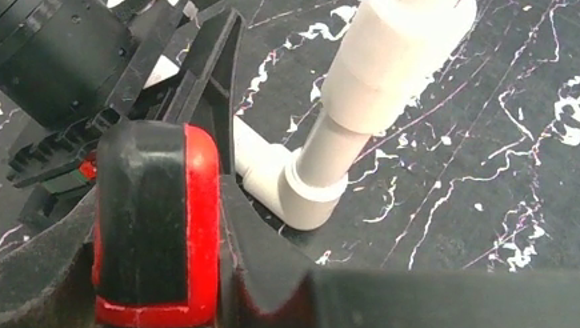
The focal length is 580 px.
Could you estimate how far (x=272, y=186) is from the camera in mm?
323

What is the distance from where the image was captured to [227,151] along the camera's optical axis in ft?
0.828

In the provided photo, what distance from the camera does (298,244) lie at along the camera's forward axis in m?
0.340

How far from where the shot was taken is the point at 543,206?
39.1 centimetres

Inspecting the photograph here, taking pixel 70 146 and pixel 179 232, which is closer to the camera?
pixel 179 232

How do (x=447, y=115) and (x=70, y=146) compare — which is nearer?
(x=70, y=146)

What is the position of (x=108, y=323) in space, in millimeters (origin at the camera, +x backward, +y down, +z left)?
(-92, 26, 29)

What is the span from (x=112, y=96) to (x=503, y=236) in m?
0.262

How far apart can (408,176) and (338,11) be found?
0.145 metres

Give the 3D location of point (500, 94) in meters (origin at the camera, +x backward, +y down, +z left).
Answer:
(-0.434, -0.051, -0.146)

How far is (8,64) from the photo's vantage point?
7.89 inches

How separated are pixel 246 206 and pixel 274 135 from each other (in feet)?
0.849

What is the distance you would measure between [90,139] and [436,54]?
0.127 metres

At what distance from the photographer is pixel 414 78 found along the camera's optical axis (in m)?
0.217

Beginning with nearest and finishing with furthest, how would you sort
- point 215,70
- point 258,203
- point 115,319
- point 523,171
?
point 115,319 → point 215,70 → point 258,203 → point 523,171

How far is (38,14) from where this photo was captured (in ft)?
0.636

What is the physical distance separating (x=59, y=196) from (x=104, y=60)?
60mm

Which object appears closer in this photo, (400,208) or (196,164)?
(196,164)

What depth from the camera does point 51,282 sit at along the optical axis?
0.250 ft

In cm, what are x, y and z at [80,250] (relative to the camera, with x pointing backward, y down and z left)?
(-9.0, 1.4, 3.4)

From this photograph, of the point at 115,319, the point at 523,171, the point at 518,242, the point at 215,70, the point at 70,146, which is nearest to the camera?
the point at 115,319

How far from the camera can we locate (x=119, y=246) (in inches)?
3.54

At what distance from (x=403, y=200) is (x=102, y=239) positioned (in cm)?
29.7
